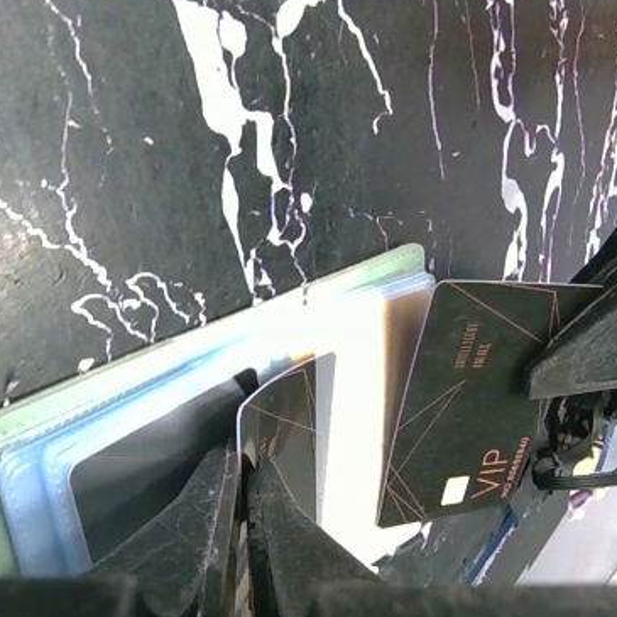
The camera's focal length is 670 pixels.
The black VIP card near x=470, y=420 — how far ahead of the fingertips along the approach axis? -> The black VIP card near x=470, y=420: 0.043 m.
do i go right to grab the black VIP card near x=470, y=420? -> yes
